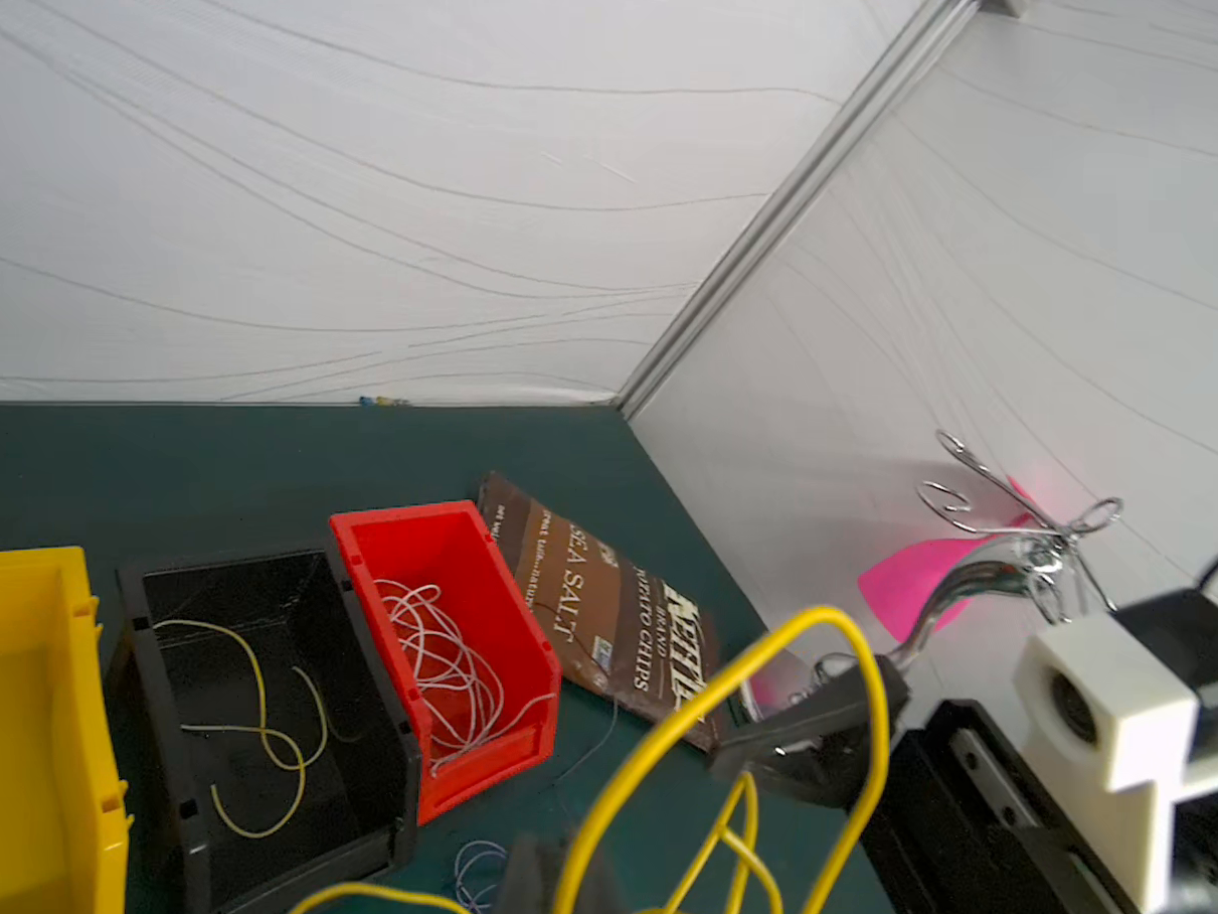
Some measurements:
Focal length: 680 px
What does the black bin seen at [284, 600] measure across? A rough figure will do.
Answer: 12 centimetres.
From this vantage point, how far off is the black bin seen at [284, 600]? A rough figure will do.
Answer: 44 centimetres.
